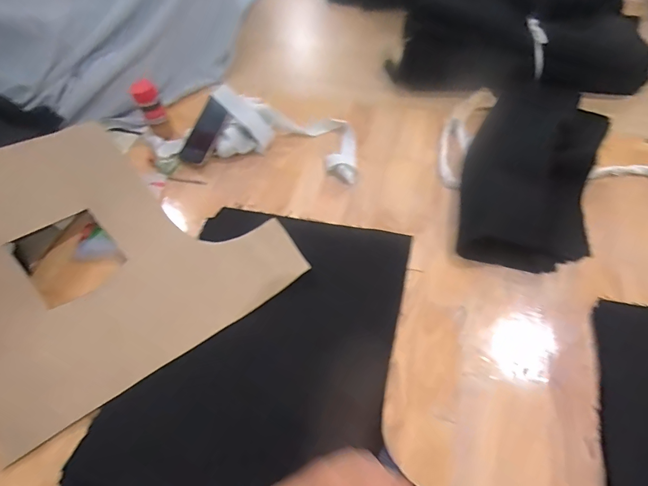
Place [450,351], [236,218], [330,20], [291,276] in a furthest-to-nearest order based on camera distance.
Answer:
[330,20], [236,218], [291,276], [450,351]

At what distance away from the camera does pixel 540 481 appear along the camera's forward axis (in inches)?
15.83

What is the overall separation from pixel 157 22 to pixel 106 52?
0.394ft

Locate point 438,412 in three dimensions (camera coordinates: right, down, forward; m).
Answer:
(0.134, 0.199, 0.447)

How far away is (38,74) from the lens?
0.717 m

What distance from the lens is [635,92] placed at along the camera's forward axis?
744 mm

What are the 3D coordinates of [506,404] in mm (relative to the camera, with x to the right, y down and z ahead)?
(212, 188, 443)

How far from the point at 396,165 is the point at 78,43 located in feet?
2.135

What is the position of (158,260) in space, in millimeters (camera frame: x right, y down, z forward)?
(-253, 27, 583)

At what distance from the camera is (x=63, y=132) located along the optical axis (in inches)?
24.75

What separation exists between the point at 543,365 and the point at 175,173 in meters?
0.638

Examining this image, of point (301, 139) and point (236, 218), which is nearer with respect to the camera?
point (236, 218)

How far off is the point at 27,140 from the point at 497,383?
748 mm

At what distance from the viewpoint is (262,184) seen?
66.2cm

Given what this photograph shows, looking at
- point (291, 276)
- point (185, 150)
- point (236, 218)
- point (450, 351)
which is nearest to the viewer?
point (450, 351)

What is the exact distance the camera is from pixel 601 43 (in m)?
0.696

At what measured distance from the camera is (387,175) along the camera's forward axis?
2.144 ft

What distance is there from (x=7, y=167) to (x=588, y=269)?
875mm

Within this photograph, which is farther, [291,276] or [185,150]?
[185,150]

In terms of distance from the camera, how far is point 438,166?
65.5cm

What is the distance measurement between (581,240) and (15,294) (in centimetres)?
80.4

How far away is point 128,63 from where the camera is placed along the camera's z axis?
76.0cm

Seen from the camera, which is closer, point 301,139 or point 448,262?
point 448,262
